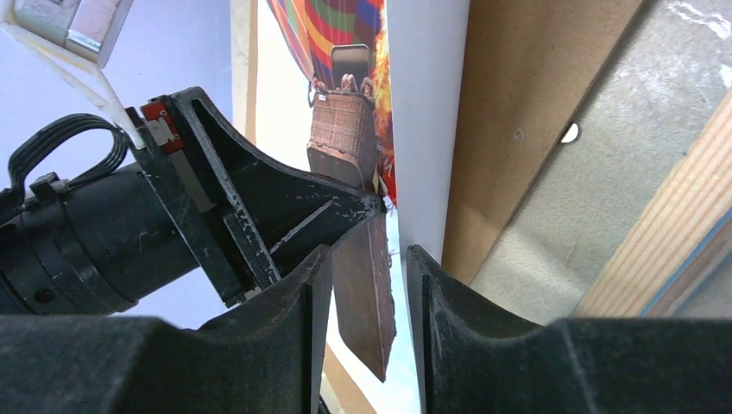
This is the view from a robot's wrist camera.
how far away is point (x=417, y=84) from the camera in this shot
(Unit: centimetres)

14.2 cm

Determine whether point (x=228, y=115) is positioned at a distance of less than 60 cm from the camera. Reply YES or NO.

YES

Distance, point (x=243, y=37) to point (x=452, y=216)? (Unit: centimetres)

30.7 cm

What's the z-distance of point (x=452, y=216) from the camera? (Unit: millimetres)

183 mm

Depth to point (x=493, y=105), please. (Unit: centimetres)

15.1 cm

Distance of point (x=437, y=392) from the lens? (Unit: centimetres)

8.5 cm

